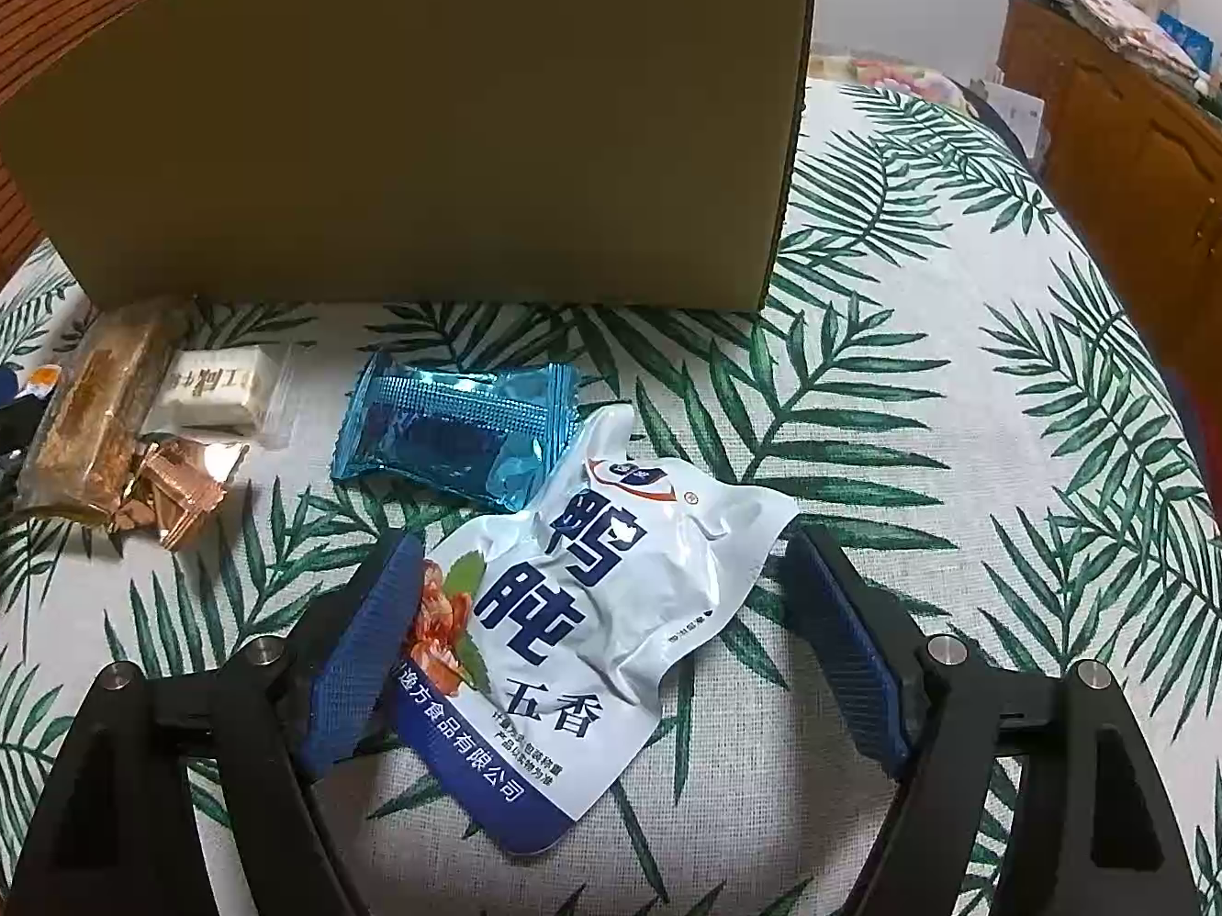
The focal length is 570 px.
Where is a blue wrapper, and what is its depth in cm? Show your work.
Location: (458, 432)
Opposite edges: (452, 498), (459, 373)
Span in the image = √((459 - 452)² + (498 - 373)²) = 125 px
Actual span ≈ 3.0 cm
Distance from the camera = focal length × actual span / span in the image = 570 × 3.0 / 125 = 13.7 cm
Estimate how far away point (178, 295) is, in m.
0.184
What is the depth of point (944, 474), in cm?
13.0
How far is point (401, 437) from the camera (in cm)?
13.1
